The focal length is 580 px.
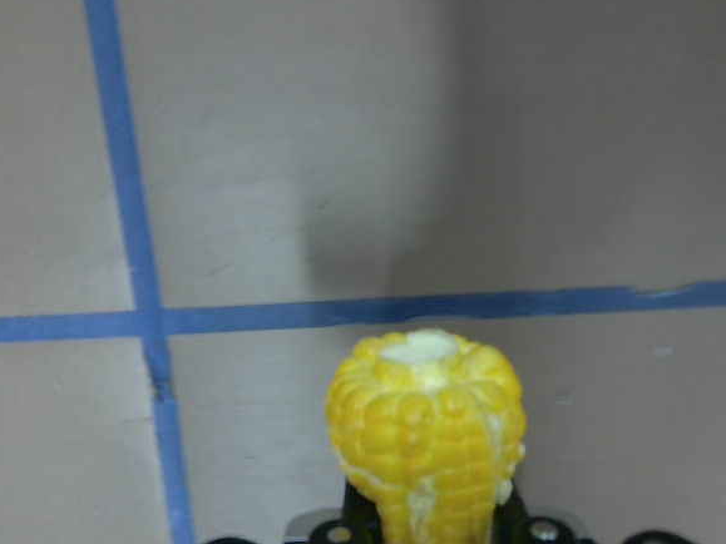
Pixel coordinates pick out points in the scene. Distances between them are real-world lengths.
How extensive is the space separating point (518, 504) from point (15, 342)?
7.48 inches

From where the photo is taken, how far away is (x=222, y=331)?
0.22m

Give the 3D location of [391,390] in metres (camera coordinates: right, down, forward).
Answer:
(0.006, 0.025, 0.124)

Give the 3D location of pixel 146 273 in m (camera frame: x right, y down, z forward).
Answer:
(-0.078, 0.001, 0.211)

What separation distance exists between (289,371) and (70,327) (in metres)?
0.08

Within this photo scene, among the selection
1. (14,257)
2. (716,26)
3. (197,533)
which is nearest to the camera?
(716,26)

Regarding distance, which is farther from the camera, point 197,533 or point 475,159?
point 197,533

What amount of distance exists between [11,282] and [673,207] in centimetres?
23.7

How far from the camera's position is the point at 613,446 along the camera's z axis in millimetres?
228

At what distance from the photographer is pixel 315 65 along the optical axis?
0.624 feet

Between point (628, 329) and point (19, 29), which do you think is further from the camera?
point (628, 329)

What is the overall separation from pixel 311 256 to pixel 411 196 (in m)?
0.04

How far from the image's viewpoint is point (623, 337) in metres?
0.21

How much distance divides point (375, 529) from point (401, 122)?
12.8 cm

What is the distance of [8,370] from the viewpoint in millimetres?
223

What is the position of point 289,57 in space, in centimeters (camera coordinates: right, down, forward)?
(-2.4, -7.0, 19.0)

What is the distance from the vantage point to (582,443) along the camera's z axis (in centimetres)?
22.8

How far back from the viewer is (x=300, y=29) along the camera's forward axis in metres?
0.19

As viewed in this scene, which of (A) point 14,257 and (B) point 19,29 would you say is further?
(A) point 14,257

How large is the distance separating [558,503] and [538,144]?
4.54 inches

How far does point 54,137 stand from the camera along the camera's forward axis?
19.8 cm

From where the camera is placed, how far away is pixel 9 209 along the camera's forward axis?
0.674 ft

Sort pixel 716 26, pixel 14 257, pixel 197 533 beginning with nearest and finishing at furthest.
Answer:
pixel 716 26 → pixel 14 257 → pixel 197 533
